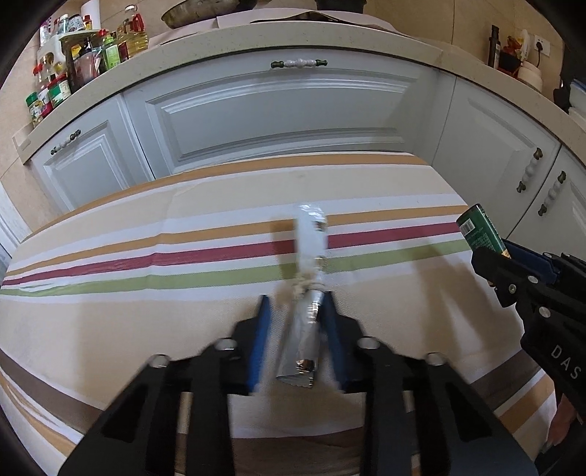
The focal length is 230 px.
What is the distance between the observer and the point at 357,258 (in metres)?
0.145

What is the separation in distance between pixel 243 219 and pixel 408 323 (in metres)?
0.137

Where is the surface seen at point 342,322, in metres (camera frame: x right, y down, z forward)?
(0.020, 0.033, 0.092)

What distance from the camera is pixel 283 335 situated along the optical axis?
4.51 inches

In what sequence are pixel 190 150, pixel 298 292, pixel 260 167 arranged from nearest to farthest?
1. pixel 298 292
2. pixel 260 167
3. pixel 190 150

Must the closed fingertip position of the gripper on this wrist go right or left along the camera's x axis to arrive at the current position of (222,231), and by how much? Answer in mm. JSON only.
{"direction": "left", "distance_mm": 55}

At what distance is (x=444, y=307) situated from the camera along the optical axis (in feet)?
0.388

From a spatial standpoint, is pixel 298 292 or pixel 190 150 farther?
pixel 190 150

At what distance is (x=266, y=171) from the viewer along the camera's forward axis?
0.211 m

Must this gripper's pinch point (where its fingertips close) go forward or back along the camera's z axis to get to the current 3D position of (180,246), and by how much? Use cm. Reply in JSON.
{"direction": "forward", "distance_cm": 2.5}

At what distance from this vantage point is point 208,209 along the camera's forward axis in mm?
180

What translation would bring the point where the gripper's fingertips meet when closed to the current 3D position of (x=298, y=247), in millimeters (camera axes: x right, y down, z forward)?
(1, -34, 6)

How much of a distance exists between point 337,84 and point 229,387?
1.840ft

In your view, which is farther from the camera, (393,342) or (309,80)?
(309,80)

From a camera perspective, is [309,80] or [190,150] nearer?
[309,80]

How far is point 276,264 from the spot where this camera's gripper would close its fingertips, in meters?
0.029

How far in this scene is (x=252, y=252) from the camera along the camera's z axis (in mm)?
150

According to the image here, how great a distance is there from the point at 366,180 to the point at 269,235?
0.359ft

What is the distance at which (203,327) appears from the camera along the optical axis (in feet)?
0.383

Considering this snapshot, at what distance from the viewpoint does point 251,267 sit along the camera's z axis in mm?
143

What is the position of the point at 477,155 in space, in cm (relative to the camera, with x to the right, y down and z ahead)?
(46.4, -23.3, 39.8)

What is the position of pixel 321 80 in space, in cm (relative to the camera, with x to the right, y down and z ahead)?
(5.6, -37.1, 40.1)

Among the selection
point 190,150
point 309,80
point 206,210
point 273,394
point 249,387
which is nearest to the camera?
point 249,387

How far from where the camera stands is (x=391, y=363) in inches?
2.58

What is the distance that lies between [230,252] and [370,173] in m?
0.153

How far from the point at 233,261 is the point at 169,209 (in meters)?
0.096

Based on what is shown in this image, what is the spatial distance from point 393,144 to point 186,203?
0.625 m
